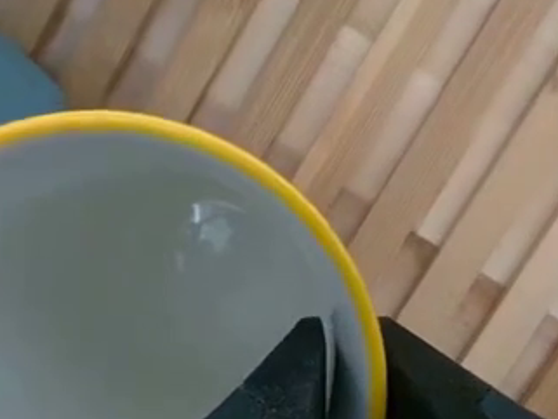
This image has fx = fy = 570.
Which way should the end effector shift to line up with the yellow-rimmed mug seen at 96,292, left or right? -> left
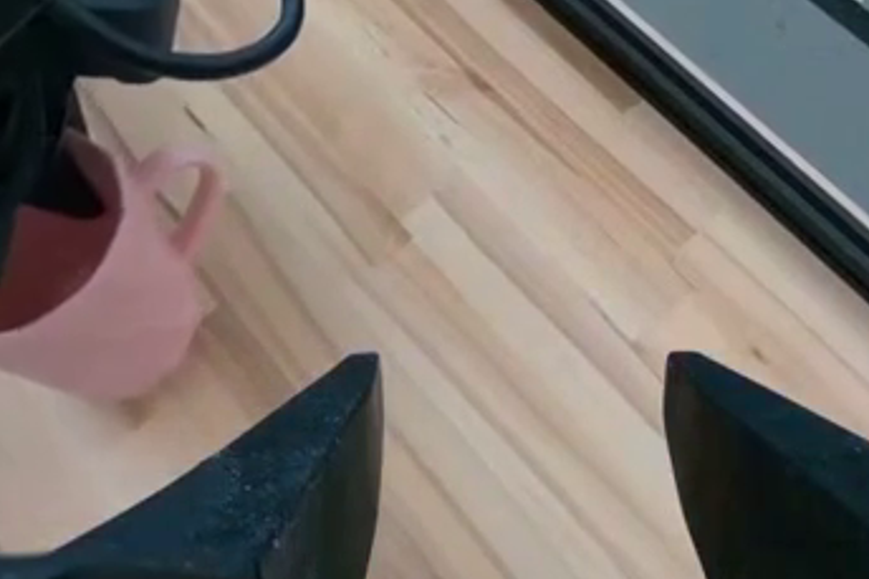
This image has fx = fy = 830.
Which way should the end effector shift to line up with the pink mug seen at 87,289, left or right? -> left
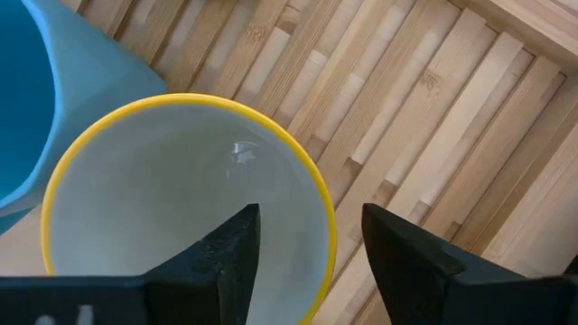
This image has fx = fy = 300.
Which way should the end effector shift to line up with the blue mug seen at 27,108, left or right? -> left
